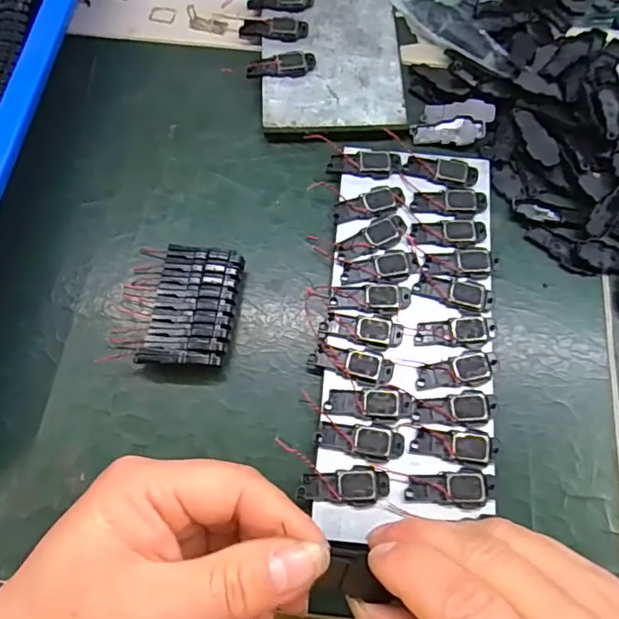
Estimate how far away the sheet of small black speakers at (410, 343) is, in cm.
26.4
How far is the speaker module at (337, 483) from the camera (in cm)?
23.6
